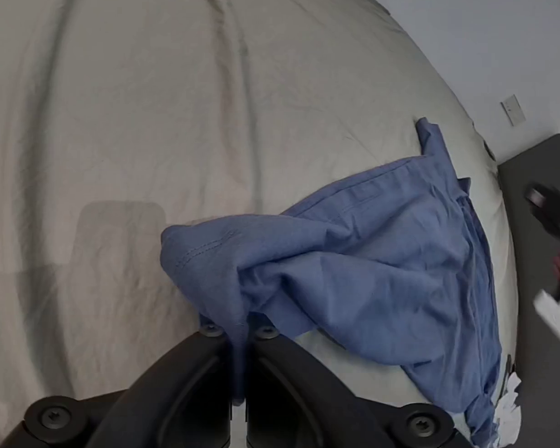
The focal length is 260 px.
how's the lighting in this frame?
It's fairly dim and muted, with soft shadows across the scene.
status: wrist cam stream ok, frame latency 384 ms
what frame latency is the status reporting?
The reported frame latency is 384 ms.
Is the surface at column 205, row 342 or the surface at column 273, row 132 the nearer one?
The surface at column 205, row 342
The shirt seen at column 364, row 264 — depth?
8.0 inches
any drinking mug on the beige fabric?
No, no mug there.
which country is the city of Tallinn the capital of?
Tallinn is the capital of Estonia.
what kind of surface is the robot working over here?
It's a wide surface covered in wrinkled beige fabric, like a bed with a sheet on it.
